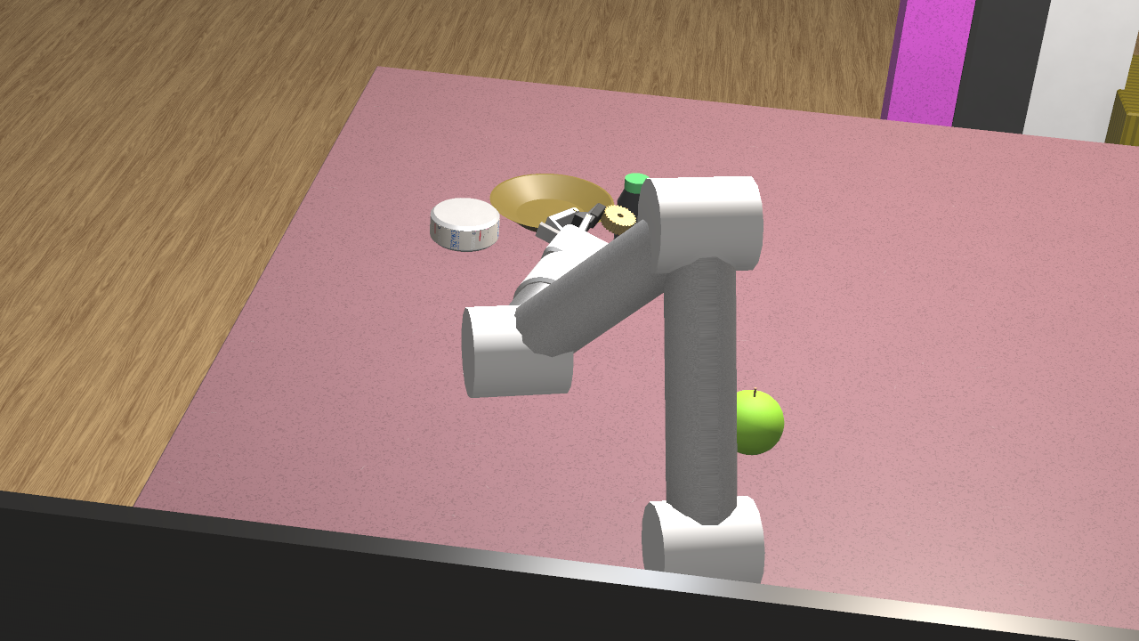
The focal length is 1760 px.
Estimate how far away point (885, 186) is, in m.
2.38
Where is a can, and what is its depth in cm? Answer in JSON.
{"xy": [464, 224], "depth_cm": 212.2}
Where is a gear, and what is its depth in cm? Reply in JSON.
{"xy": [617, 219], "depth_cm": 174.3}
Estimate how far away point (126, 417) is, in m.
3.22
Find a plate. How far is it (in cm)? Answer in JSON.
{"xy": [545, 198], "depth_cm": 226.8}
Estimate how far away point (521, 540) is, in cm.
165.1
